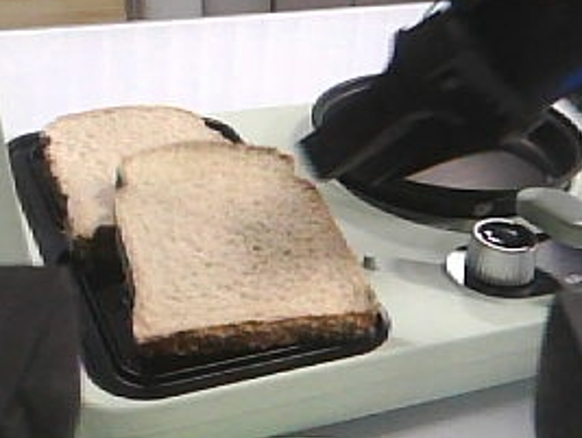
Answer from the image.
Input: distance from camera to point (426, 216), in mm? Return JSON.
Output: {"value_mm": 572}
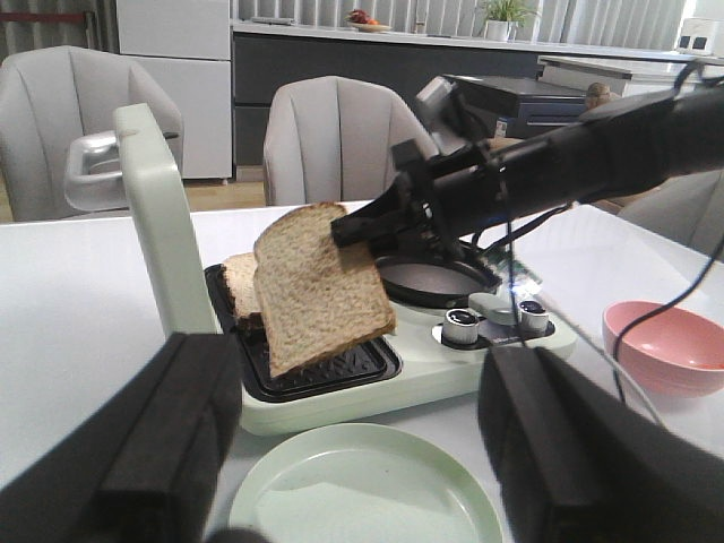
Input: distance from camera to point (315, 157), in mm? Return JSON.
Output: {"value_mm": 1463}
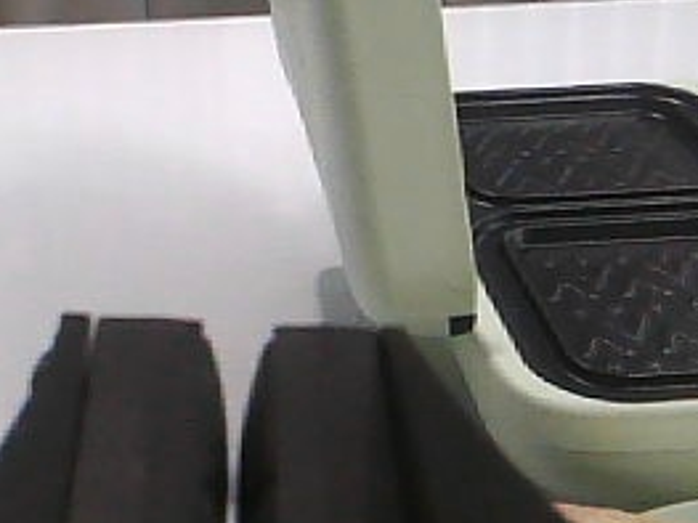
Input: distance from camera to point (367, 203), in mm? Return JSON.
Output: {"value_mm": 332}
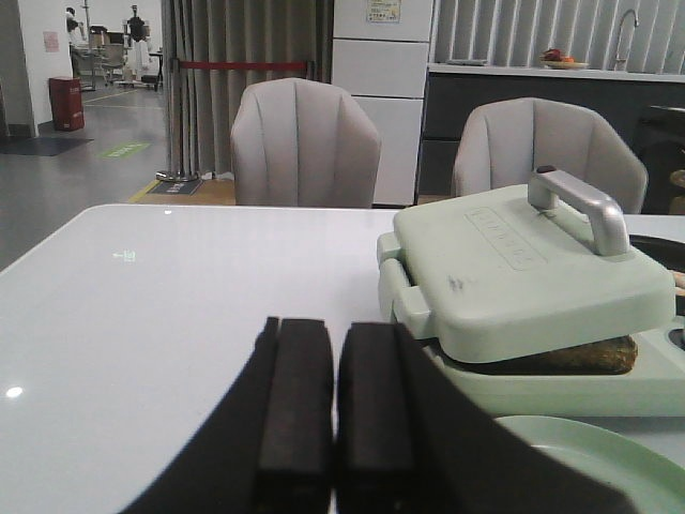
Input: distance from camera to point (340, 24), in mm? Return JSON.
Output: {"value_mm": 3156}
